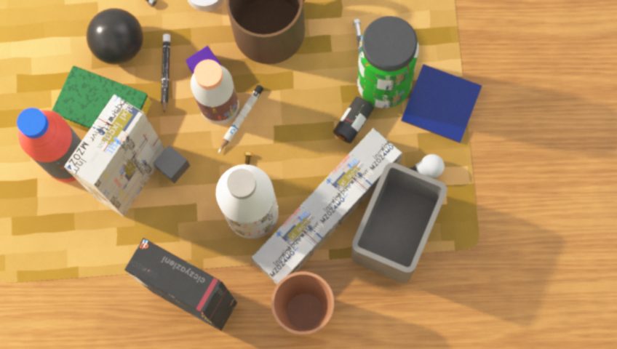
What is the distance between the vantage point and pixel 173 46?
53.88 inches

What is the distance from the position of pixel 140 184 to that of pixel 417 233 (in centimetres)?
32.4

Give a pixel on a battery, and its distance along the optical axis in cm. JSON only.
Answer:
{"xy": [353, 119], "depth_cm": 131.5}

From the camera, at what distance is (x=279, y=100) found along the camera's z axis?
134.9cm

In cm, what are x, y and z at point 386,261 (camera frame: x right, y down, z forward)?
(8.4, 9.3, 121.7)

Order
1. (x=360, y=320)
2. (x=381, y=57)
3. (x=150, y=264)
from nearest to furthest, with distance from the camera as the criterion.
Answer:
(x=150, y=264), (x=381, y=57), (x=360, y=320)

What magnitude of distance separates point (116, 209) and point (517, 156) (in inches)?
18.45

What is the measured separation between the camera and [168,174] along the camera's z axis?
1.303 metres

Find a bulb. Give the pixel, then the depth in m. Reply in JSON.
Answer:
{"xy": [430, 166], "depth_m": 1.299}

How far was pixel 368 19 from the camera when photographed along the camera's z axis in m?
1.370

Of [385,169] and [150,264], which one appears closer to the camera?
[150,264]

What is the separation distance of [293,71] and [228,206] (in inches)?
9.19

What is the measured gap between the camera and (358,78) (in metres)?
1.314

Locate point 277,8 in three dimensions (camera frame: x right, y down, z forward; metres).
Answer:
(-0.037, -0.201, 1.372)

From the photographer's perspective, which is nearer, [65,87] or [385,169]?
[385,169]

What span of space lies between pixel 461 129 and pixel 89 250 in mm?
456

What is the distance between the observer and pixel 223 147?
133.8 centimetres

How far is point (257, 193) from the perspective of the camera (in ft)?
3.896

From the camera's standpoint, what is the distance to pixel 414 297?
4.240 feet
